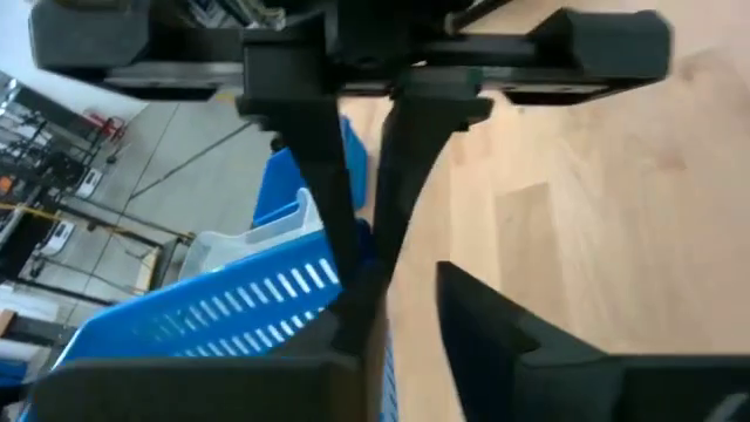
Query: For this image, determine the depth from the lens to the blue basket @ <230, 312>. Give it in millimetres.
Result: The depth is 183 millimeters.
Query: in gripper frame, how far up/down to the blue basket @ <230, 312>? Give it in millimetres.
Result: It's 52 millimeters down in the gripper's frame.
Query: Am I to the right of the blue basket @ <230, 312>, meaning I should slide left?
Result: Yes
